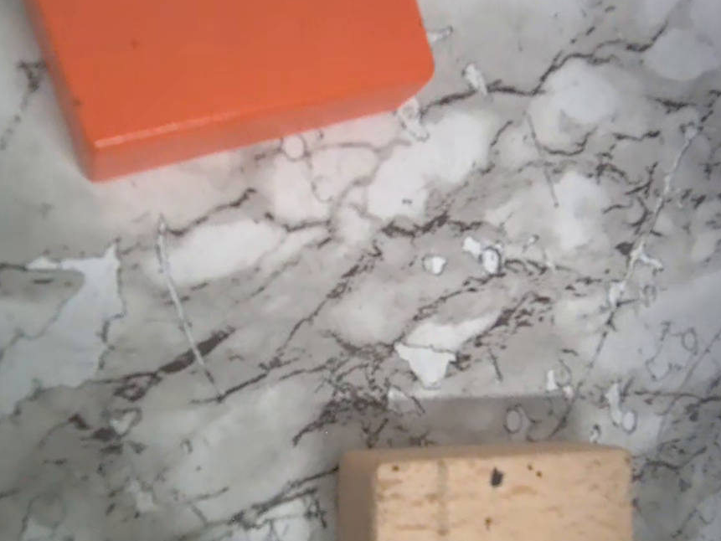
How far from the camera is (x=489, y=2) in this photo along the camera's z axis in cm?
13.2

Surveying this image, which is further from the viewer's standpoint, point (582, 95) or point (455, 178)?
point (582, 95)

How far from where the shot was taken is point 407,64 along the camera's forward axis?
3.97 inches

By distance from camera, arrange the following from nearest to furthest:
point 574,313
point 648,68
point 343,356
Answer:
point 343,356, point 574,313, point 648,68

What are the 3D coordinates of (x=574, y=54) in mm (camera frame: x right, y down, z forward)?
(49, -46, 142)

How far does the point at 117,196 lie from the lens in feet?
0.295

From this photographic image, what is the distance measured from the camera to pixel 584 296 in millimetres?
134

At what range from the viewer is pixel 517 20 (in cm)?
13.5

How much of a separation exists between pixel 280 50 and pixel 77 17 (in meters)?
0.029

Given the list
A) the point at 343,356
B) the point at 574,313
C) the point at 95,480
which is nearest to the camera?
the point at 95,480

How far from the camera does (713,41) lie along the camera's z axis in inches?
6.59

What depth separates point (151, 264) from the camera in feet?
0.297

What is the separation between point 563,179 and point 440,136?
0.109 feet

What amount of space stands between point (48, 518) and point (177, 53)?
0.067 metres

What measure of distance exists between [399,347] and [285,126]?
4.4 centimetres

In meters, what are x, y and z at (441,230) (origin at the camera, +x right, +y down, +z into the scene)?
(0.016, -0.007, 0.118)

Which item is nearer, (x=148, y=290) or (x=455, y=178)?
(x=148, y=290)

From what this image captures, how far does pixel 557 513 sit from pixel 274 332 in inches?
2.42

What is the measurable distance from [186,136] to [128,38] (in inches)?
0.55

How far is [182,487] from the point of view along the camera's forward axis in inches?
3.44

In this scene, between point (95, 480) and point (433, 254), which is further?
point (433, 254)

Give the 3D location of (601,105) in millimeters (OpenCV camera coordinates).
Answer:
(56, -35, 144)

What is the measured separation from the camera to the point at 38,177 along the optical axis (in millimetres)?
85
